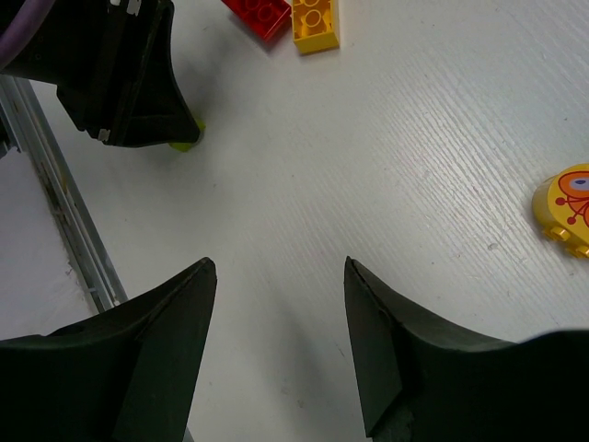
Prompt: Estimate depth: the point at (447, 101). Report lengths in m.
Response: 0.252 metres

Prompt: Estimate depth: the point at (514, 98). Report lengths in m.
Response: 0.237 metres

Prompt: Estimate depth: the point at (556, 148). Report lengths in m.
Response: 0.228 metres

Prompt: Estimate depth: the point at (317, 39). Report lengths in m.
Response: 0.268 metres

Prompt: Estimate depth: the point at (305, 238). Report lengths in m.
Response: 0.282 metres

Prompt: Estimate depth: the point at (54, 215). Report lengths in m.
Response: 0.379 metres

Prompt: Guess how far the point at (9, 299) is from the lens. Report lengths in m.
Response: 0.389 metres

